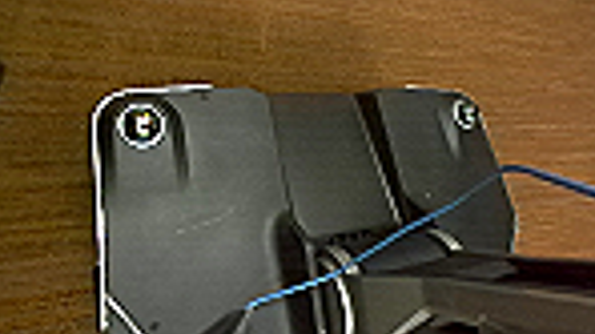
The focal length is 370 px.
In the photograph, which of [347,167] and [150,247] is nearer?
[150,247]

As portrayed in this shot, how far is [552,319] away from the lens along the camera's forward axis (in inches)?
8.35

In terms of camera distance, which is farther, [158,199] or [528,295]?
[158,199]

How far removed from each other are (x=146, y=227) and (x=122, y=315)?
97mm

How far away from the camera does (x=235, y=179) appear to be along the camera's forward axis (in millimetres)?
475

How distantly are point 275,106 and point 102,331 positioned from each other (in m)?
0.379

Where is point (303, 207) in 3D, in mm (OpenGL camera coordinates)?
(9, -58, -527)

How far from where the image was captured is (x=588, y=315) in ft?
0.650

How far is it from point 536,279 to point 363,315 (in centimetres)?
16.0

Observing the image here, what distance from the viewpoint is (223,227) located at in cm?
45.1

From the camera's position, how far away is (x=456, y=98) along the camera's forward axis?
2.183 ft

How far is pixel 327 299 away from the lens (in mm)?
402

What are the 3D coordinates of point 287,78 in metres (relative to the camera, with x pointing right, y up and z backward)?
(-0.018, 0.162, -0.669)

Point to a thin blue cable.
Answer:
[428,219]

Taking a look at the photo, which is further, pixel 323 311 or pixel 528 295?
pixel 323 311

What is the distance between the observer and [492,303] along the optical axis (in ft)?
0.848

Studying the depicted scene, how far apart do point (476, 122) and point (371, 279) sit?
0.446 m

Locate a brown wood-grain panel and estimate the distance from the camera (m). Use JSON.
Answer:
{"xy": [295, 34], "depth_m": 0.734}

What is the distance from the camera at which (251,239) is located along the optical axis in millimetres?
454
